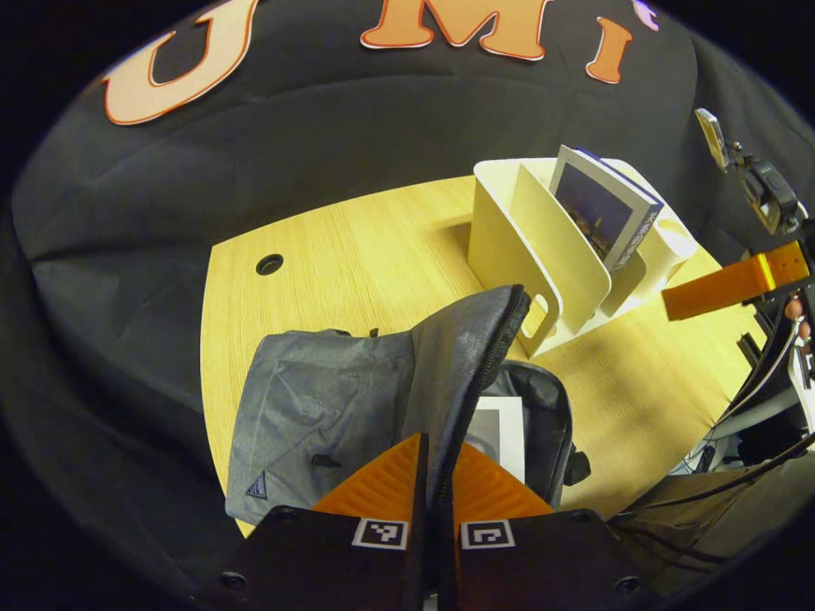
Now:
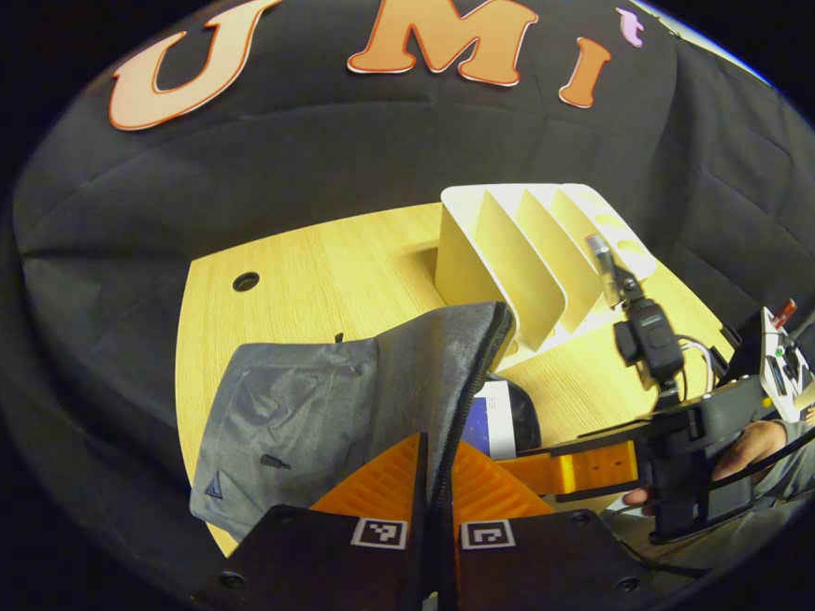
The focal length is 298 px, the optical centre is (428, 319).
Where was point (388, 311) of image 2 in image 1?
[420, 291]
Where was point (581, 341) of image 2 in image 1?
[621, 323]
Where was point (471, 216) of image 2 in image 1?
[506, 190]
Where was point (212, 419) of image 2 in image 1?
[243, 415]
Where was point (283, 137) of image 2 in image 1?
[299, 116]
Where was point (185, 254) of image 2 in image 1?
[205, 240]
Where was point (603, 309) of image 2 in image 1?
[644, 291]
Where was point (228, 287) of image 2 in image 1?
[251, 270]
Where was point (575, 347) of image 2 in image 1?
[614, 329]
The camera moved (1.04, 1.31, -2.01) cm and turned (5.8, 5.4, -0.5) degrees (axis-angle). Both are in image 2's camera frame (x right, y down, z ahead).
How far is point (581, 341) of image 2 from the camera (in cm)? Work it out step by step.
Match in image 1: (621, 323)
Lens distortion: too large to triangulate
Depth ≈ 48.6 cm
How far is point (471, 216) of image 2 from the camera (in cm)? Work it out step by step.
Match in image 1: (506, 190)
Lens distortion: too large to triangulate
Depth ≈ 47.5 cm
